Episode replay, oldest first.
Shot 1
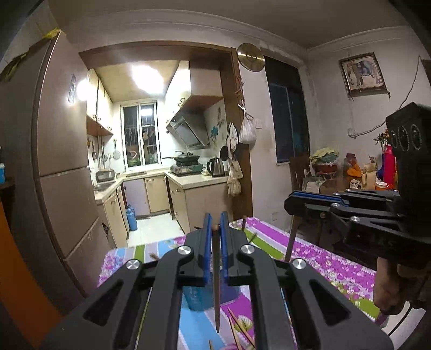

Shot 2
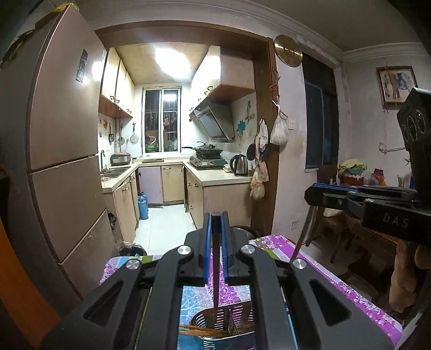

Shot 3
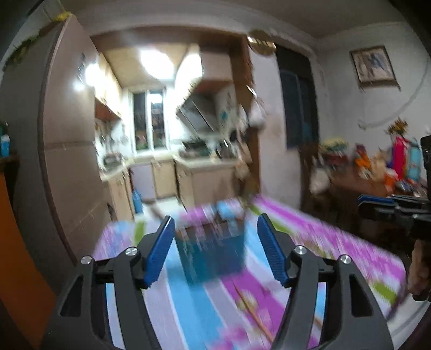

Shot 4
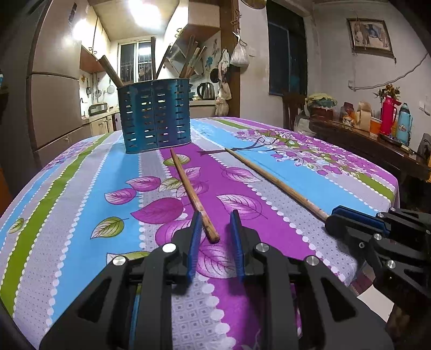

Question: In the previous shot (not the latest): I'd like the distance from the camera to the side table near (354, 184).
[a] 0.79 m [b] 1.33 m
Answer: [a] 0.79 m

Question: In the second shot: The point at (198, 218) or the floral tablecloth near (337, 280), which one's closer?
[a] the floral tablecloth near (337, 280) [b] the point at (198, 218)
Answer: [a] the floral tablecloth near (337, 280)

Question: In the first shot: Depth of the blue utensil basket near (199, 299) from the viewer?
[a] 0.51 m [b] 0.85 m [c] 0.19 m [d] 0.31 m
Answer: [d] 0.31 m

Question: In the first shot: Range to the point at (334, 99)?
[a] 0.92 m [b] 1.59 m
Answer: [b] 1.59 m

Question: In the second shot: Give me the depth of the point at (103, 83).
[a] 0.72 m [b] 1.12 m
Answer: [b] 1.12 m

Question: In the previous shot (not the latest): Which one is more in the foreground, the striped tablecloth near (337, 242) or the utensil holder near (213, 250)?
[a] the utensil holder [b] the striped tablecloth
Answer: [a] the utensil holder

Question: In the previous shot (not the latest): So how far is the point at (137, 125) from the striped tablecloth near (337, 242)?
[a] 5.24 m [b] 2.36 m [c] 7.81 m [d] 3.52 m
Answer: [d] 3.52 m

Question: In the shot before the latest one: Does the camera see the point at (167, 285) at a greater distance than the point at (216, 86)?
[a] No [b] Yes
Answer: [a] No

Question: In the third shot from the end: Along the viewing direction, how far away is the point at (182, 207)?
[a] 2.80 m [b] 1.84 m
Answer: [a] 2.80 m

